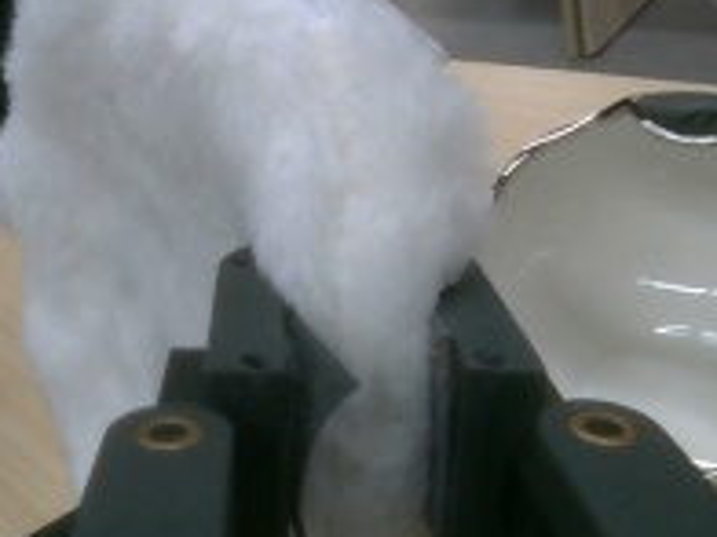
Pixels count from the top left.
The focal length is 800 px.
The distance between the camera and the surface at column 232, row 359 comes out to 77 millimetres.
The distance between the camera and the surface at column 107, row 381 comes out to 159 millimetres.
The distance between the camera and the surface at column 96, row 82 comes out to 113 millimetres.
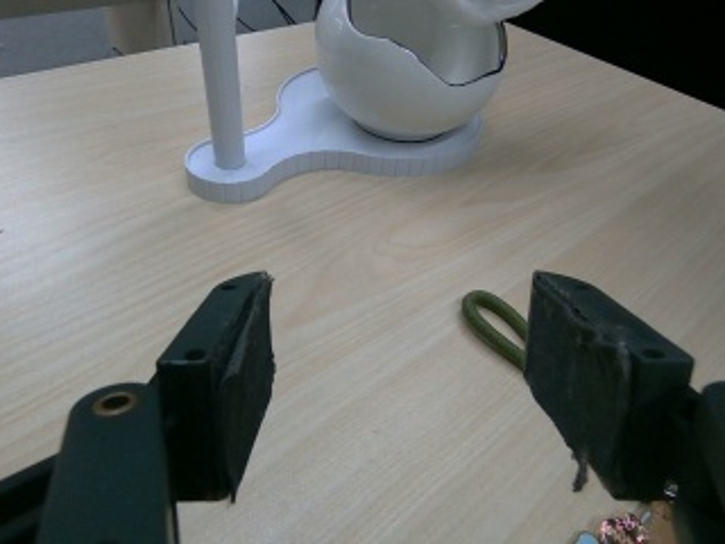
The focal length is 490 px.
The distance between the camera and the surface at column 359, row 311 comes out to 258 millimetres.
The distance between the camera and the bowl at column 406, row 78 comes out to 300 millimetres.
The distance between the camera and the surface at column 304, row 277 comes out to 271 millimetres.
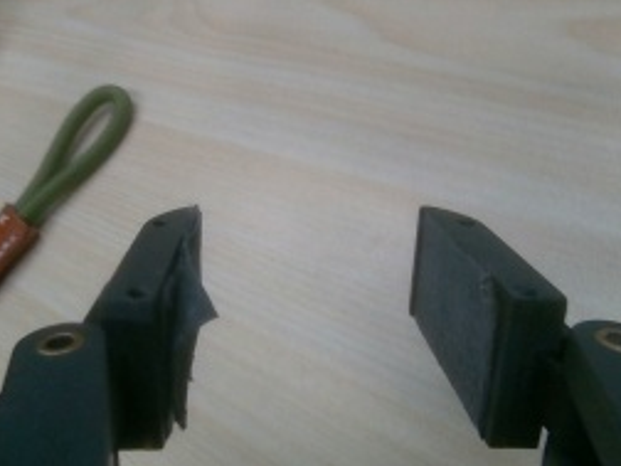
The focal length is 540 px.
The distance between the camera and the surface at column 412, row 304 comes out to 116 millimetres.
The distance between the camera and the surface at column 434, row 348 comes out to 98 millimetres.
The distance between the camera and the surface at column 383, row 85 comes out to 176 millimetres.
